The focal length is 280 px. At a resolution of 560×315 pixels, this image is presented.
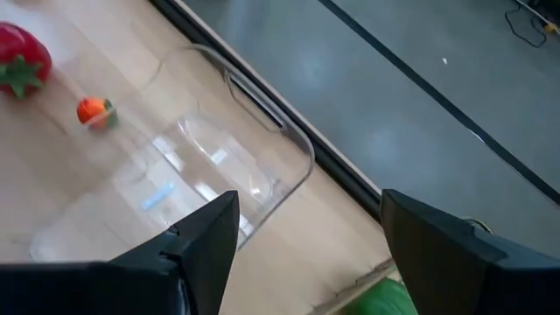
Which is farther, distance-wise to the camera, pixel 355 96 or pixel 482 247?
pixel 355 96

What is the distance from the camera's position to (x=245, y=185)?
0.340 metres

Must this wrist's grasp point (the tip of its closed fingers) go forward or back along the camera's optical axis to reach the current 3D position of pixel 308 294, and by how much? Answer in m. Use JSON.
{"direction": "forward", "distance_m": 0.202}

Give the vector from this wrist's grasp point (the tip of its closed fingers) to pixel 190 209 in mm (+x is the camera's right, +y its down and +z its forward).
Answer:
(-110, 40, 208)

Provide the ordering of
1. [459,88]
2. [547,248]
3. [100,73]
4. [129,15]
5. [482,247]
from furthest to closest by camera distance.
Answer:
[459,88]
[547,248]
[129,15]
[100,73]
[482,247]

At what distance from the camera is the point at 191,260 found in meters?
0.065

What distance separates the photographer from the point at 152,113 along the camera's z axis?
34.7 cm

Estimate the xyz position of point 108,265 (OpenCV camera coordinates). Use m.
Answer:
(-0.025, 0.016, 0.041)

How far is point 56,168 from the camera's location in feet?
0.992

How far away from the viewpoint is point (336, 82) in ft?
5.029

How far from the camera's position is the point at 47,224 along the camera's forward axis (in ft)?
0.928

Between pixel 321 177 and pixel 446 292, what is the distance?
29.3 cm

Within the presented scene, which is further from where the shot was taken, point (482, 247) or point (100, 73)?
point (100, 73)

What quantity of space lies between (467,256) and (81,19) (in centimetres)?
47.7

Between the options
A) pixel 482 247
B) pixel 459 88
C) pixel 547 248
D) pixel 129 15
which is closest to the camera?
pixel 482 247

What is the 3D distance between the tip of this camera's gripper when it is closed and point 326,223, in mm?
247

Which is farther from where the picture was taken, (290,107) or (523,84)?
(523,84)

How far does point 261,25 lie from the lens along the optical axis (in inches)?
61.44

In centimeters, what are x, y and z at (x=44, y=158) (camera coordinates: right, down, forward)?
(-25.3, 0.2, 30.3)

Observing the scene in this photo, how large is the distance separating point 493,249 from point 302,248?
0.918 feet

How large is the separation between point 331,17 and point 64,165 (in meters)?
1.708

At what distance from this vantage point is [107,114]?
32.0 centimetres

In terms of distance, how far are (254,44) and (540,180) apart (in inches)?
68.50

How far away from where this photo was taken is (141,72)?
1.191 ft

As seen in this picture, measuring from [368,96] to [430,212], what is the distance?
156.1 cm

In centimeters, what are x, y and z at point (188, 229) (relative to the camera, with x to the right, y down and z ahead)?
(-2.4, 1.9, 7.4)

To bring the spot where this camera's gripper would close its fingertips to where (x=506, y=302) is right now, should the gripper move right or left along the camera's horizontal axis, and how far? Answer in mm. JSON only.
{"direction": "right", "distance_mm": 32}
